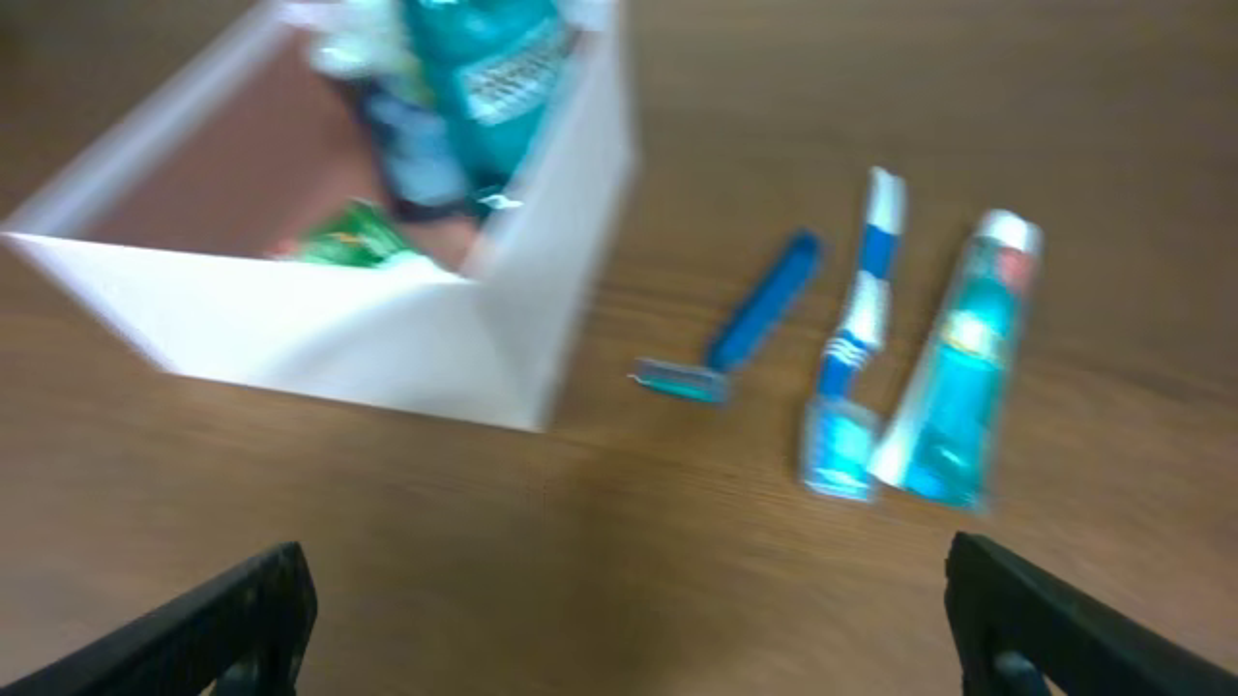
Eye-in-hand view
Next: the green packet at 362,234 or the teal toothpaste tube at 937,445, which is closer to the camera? the teal toothpaste tube
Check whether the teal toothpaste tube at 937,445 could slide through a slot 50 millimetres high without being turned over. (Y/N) Y
